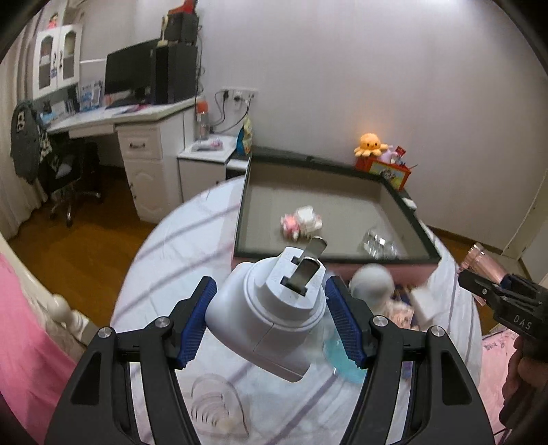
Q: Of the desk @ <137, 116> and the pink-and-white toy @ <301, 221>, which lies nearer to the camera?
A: The pink-and-white toy.
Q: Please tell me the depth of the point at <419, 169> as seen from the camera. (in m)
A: ~1.265 m.
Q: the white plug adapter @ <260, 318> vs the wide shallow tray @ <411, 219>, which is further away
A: The wide shallow tray.
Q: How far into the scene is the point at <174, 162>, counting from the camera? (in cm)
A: ~107.6 cm.
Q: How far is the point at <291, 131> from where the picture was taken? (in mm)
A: ~1280 mm.
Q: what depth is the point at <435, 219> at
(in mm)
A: ~1508 mm.
